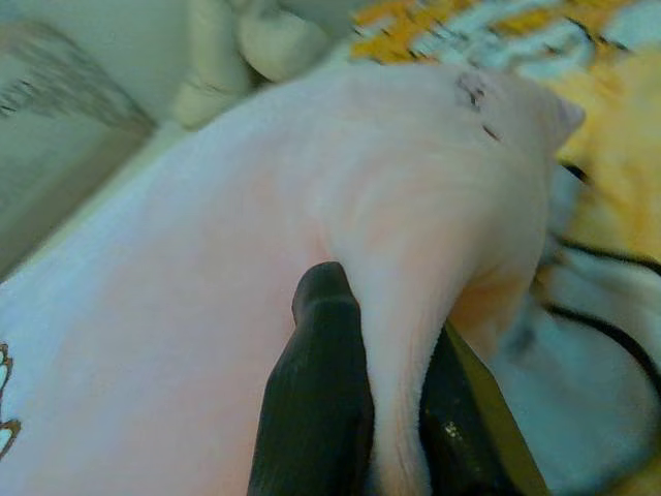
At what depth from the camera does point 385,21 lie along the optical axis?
89.4 centimetres

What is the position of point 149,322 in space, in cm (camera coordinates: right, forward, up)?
(-5.5, 12.6, -2.4)

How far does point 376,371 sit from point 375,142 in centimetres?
8.7

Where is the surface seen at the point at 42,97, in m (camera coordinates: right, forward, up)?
(-0.740, 1.072, 0.375)

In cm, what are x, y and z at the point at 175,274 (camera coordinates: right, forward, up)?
(-5.1, 13.6, -1.0)

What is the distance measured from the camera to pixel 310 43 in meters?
0.93

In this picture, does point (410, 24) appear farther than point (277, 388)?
Yes

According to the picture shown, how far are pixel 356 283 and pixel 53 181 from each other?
3.710 feet

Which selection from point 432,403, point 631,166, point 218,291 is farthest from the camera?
point 631,166

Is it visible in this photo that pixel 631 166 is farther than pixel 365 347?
Yes

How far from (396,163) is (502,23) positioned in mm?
631

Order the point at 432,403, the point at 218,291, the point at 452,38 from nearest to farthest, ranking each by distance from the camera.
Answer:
the point at 432,403 → the point at 218,291 → the point at 452,38

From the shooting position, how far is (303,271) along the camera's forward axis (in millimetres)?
110

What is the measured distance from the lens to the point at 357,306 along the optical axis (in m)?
0.07

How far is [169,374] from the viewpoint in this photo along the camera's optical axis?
4.23 inches

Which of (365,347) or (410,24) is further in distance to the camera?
(410,24)

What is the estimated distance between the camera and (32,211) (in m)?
0.92

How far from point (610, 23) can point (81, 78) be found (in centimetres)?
125.0

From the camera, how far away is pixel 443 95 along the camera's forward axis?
0.16 metres

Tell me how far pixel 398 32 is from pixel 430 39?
5.05 inches

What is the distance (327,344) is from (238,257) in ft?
0.24

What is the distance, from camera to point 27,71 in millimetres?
1059

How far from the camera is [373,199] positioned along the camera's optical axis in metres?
0.10
